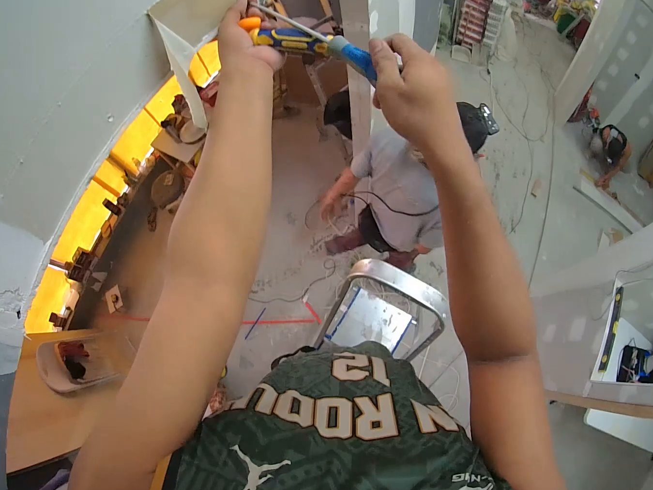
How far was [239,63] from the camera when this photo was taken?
277 millimetres

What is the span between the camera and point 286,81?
3.027 meters

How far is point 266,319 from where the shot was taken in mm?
2464

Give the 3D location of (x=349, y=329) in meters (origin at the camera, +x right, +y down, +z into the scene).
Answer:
(0.094, 0.328, 1.121)

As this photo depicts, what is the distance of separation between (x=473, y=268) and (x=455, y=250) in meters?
0.026

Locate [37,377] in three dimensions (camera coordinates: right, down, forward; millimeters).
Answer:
(-2493, 1156, 1439)

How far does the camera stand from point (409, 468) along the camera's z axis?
0.587 feet

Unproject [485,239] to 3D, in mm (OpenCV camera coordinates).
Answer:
(147, -6, 247)

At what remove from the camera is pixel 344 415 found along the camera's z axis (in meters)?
0.270

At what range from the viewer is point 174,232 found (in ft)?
0.884

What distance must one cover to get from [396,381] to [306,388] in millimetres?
121

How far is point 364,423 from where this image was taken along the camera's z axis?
0.842 ft

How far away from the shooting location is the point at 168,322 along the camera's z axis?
22.5cm

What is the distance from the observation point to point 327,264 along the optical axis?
8.360ft

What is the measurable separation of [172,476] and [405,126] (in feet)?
1.050
